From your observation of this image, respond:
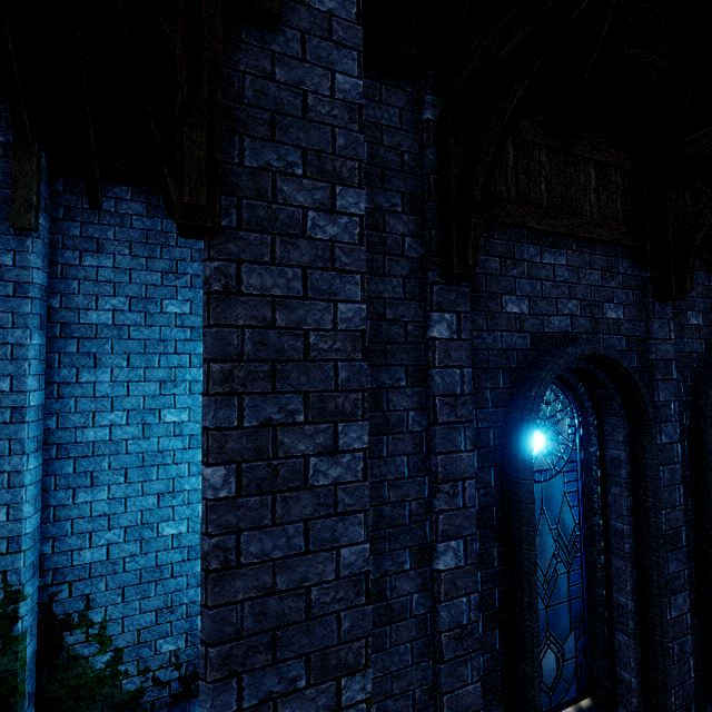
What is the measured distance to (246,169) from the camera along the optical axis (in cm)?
213

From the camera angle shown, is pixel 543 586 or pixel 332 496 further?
pixel 543 586

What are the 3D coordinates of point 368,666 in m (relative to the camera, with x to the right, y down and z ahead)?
(0.08, 1.96, 2.24)

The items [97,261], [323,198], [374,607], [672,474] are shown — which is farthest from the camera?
[97,261]

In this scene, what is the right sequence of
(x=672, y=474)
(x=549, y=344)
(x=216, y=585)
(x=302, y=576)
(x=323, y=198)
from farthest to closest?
(x=672, y=474) → (x=549, y=344) → (x=323, y=198) → (x=302, y=576) → (x=216, y=585)

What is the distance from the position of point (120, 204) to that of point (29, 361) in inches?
92.8

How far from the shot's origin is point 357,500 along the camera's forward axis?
7.47 feet

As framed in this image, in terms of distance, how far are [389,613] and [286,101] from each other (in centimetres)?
378

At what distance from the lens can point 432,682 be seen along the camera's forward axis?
2955mm

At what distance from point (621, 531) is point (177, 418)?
5643mm

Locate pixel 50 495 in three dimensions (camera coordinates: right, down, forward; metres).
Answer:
(-3.85, 1.76, 4.49)

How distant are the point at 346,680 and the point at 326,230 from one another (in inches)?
110

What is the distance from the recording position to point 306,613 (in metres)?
2.12

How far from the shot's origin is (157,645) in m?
4.82

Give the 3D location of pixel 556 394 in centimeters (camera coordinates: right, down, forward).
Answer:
(235, 45, 417)

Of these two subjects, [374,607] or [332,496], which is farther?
[374,607]

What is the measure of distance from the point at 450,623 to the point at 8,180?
6.70m

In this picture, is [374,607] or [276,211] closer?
[276,211]

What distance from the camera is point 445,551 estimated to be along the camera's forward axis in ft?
9.80

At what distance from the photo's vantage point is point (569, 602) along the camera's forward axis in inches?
160

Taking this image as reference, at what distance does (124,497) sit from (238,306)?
424cm

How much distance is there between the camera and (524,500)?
122 inches

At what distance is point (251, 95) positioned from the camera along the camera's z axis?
7.10 feet
